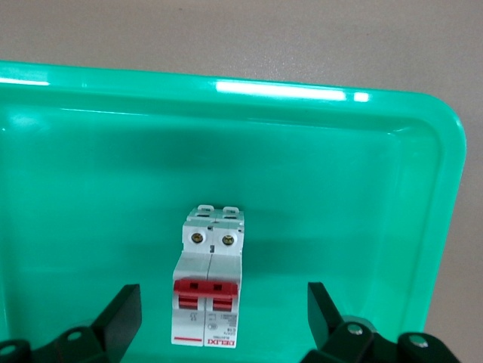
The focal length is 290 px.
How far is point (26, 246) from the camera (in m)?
0.215
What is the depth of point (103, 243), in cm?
21.6
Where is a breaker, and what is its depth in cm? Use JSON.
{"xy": [208, 278], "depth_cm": 15.3}
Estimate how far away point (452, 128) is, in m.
0.166
